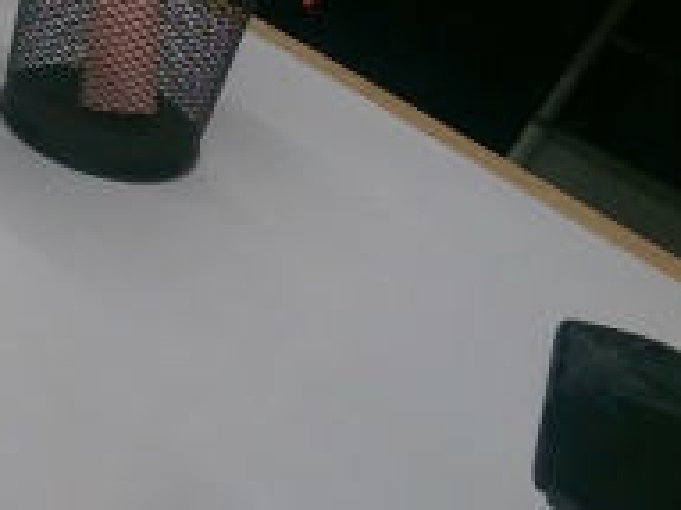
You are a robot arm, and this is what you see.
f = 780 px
For my depth test, please say which of pixel x=23, y=468 and pixel x=147, y=108 is the farther object.
A) pixel x=23, y=468
B) pixel x=147, y=108
B) pixel x=147, y=108
Distance of the pink handle seen at x=123, y=19 from the lens?
A) 0.121 metres
B) 0.252 metres
B) 0.252 metres
For this image, determine the depth of pixel x=1, y=205.
A) 0.392 metres
B) 0.236 metres
B) 0.236 metres
